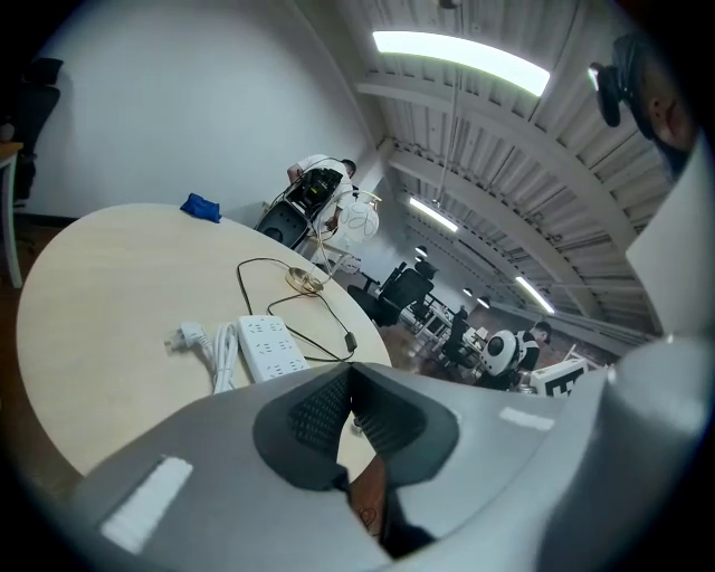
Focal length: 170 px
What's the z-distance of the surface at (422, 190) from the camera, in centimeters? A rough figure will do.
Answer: around 323cm
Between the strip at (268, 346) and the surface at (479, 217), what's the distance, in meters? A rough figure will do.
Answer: around 3.87m
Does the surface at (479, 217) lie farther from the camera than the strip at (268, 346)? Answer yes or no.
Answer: yes
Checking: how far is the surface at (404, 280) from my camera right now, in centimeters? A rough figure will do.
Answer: around 170cm
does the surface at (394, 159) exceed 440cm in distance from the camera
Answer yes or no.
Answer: no
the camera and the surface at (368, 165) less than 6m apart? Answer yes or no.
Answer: yes
